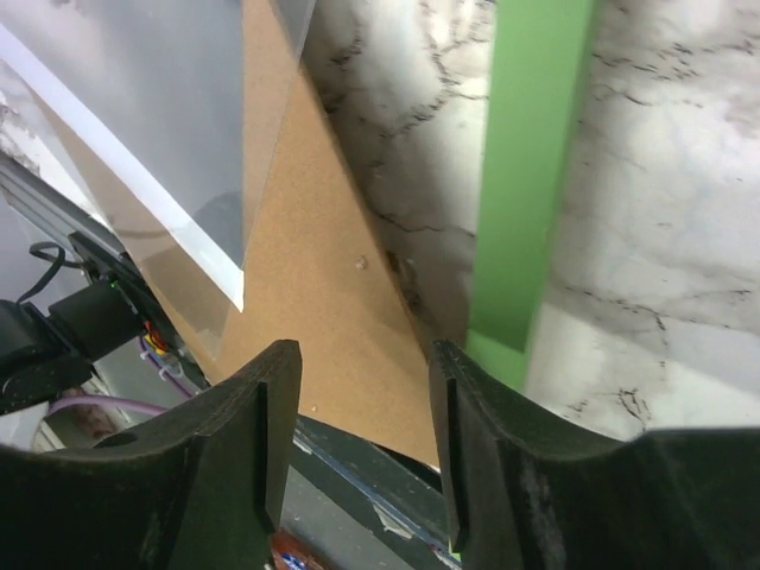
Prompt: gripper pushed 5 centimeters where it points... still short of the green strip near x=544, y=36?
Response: No

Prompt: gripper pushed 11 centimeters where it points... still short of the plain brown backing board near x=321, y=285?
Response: No

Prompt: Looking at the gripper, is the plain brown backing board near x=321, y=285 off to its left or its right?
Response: left

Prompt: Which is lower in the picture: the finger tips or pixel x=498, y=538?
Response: Pixel x=498, y=538

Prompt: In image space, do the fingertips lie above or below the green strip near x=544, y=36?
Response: Below

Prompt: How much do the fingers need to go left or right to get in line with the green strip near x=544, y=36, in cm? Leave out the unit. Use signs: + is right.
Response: 4.1

